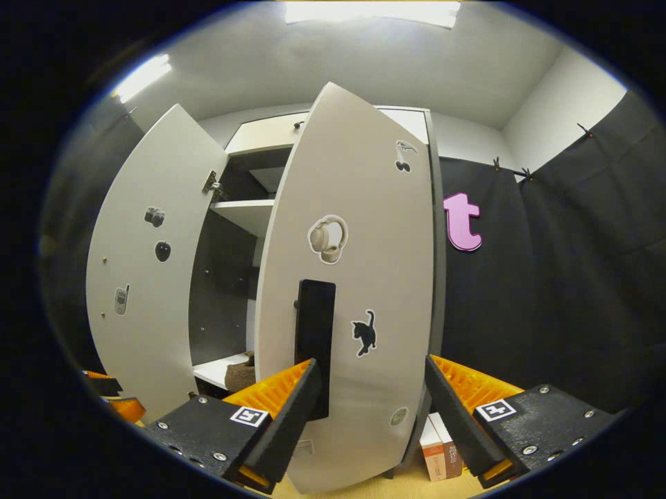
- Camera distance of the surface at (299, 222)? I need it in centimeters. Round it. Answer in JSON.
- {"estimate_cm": 20}
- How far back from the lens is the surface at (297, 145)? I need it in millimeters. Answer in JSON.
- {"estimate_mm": 210}
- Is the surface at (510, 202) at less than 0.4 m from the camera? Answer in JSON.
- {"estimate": false}
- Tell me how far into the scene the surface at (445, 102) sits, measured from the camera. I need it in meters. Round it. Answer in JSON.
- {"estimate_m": 1.44}
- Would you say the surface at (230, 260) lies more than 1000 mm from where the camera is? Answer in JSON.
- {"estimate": false}
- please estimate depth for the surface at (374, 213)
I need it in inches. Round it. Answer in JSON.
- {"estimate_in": 10}
